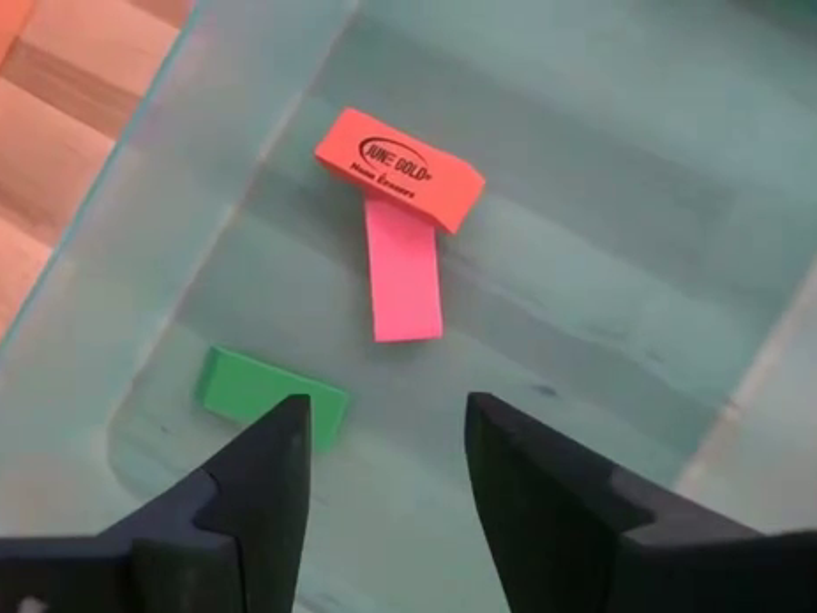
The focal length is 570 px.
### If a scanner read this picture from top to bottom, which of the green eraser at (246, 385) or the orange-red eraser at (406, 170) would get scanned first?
The orange-red eraser

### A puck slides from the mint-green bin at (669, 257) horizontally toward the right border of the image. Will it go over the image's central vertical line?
No

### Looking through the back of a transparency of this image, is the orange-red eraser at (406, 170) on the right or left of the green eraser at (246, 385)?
Left

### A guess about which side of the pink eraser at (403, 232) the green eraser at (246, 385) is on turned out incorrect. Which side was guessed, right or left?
Right

